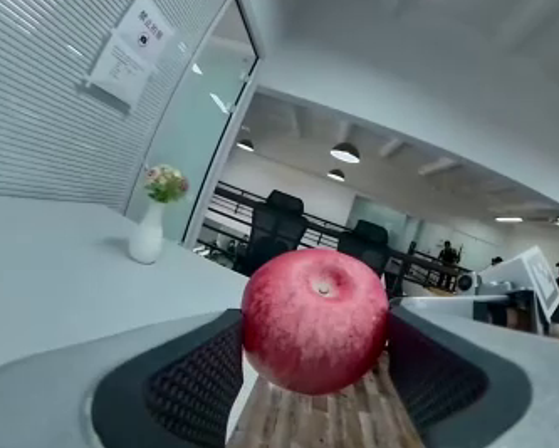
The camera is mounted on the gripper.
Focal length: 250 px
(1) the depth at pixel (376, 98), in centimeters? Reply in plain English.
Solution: Around 228 cm.
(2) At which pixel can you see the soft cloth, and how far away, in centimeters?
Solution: The camera can't see the soft cloth from here.
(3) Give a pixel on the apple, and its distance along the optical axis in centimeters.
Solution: (314, 319), 9 cm
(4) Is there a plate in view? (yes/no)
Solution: No.
